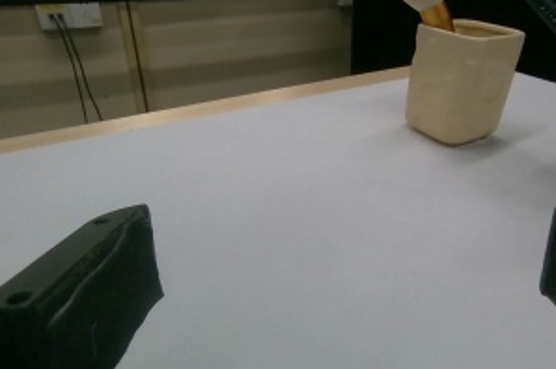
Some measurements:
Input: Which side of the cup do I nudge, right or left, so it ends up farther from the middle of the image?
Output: left
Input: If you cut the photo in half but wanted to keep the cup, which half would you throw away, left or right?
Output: left
